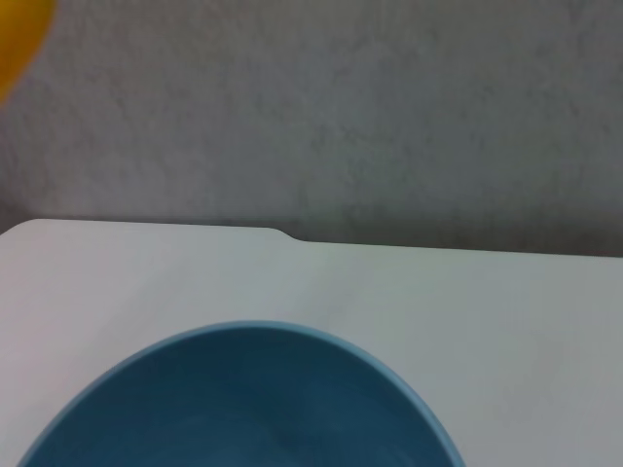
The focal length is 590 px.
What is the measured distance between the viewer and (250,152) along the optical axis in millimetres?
629

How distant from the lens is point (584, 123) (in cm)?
47.7

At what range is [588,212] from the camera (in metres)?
0.517

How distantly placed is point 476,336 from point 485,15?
249mm

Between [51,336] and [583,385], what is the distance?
0.439m

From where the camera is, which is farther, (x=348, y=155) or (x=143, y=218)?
(x=143, y=218)

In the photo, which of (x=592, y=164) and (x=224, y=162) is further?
(x=224, y=162)

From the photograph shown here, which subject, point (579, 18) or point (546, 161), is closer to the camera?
point (579, 18)

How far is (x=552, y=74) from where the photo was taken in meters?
0.467

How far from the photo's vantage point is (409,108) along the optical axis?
53.0 cm

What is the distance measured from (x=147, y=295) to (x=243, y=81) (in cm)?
23.0

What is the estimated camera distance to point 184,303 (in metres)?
0.545

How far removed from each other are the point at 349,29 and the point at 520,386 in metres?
0.324

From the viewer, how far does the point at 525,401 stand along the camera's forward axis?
1.225 ft

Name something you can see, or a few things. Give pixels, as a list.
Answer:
- banana (18,39)

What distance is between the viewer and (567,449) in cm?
33.8

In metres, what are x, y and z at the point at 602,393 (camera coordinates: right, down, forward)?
(0.176, 0.098, 0.368)

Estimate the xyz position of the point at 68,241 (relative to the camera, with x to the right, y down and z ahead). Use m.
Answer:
(-0.299, 0.008, 0.712)
